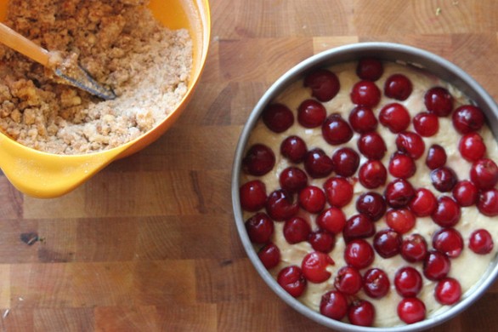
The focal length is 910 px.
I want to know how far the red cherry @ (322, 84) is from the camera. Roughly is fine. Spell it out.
Sixty-six centimetres.
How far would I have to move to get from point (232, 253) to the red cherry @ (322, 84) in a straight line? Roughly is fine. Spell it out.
Fourteen centimetres.
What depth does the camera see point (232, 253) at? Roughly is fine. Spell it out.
Sixty-seven centimetres.
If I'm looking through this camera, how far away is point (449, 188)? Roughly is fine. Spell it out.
Sixty-five centimetres.
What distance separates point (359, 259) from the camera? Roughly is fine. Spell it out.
Sixty-four centimetres.
